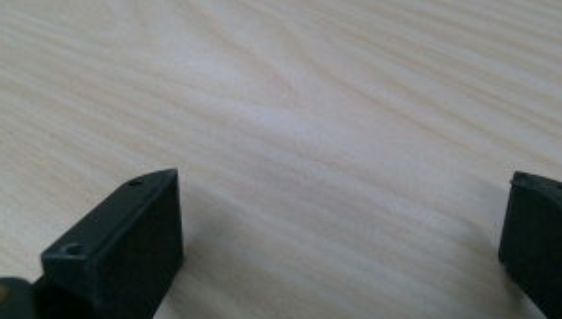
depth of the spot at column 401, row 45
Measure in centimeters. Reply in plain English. About 13.4 cm from the camera.
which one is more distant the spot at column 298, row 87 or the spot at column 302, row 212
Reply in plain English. Farther: the spot at column 298, row 87
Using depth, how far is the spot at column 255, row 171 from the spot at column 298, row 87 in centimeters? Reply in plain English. Around 3.2 cm, point to point.
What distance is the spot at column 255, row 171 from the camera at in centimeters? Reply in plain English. Roughly 11.3 cm from the viewpoint.
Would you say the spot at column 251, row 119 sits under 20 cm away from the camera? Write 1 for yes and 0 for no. 1
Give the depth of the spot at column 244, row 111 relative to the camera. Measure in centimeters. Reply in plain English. Roughly 12.4 cm from the viewpoint.
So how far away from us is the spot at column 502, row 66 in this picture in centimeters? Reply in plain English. The camera is 12.8 cm from the spot at column 502, row 66.
